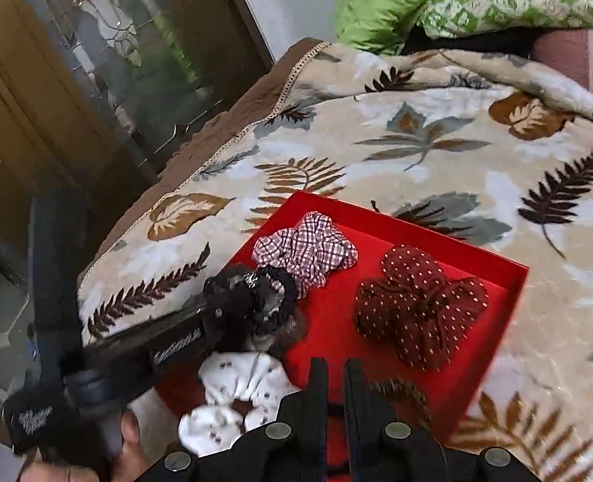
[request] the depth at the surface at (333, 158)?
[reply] 16.8 inches
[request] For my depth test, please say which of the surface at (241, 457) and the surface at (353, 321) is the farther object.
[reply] The surface at (353, 321)
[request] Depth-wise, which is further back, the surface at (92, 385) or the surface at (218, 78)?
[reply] The surface at (218, 78)
